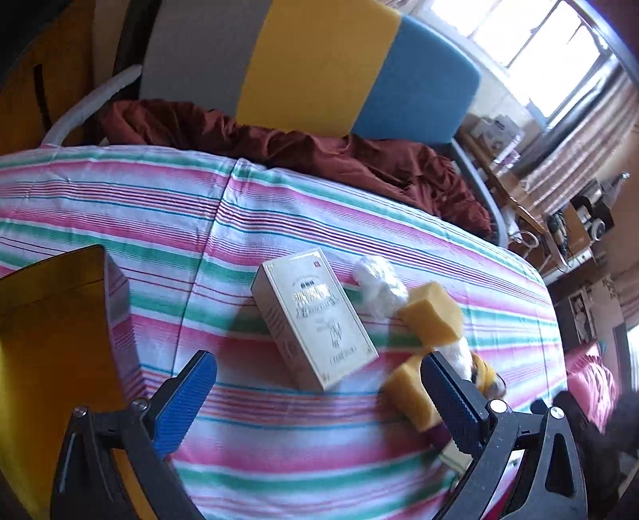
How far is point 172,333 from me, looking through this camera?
16.5 cm
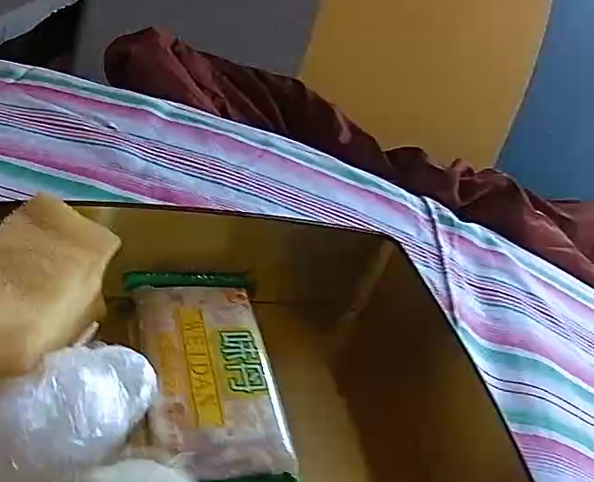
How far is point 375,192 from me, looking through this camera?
42.7 cm
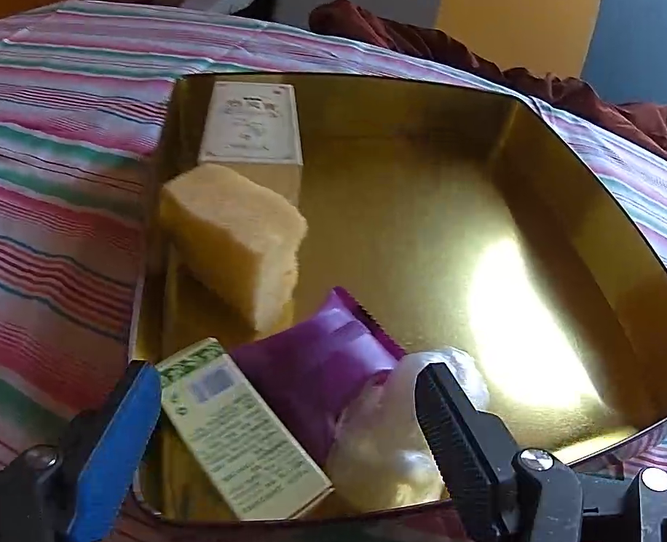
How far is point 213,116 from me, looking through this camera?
23.3 cm
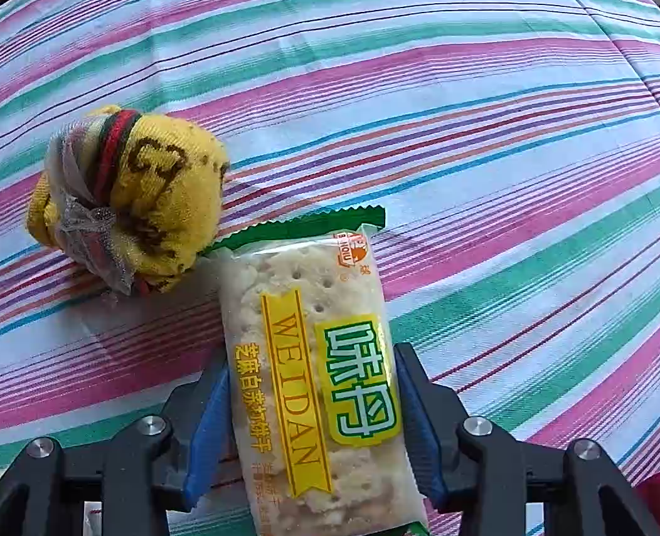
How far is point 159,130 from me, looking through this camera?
8.6 cm
